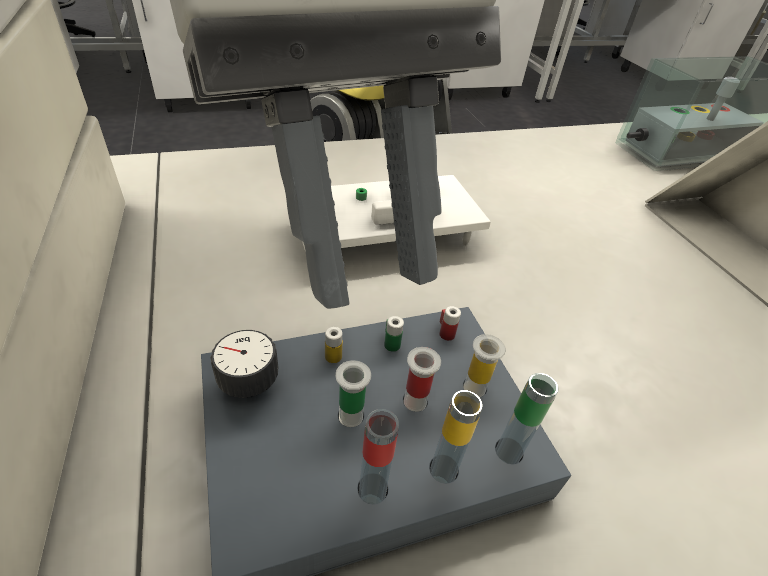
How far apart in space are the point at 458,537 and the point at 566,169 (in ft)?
1.741

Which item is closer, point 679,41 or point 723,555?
point 723,555

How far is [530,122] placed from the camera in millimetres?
3050

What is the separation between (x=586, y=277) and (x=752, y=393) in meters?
0.168

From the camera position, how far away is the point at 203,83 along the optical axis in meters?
0.145

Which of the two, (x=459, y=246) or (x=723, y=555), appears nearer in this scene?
(x=723, y=555)

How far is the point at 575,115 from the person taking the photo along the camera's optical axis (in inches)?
125.96

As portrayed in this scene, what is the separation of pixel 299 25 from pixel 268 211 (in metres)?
0.393

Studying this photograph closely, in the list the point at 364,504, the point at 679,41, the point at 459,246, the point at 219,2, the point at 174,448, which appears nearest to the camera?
the point at 219,2

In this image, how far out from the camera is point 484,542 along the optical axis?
290mm

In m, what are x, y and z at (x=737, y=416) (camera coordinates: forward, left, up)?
(0.375, -0.279, -0.101)

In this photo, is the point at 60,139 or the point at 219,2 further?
the point at 60,139

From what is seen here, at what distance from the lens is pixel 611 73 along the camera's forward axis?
394.1cm

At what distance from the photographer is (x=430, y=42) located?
16.9cm

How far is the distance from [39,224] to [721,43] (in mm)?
4520

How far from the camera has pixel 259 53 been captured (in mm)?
147

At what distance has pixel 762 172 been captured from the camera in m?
0.542

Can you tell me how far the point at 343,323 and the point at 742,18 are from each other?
440.8 cm

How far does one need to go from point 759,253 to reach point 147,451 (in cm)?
64.4

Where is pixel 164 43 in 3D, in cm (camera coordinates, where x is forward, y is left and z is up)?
(243.0, 112.3, 125.1)

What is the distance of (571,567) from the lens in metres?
0.284

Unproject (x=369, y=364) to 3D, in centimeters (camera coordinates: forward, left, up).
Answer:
(34.1, 1.0, -5.5)

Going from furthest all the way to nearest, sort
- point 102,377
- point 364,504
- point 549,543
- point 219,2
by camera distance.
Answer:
point 102,377 → point 549,543 → point 364,504 → point 219,2
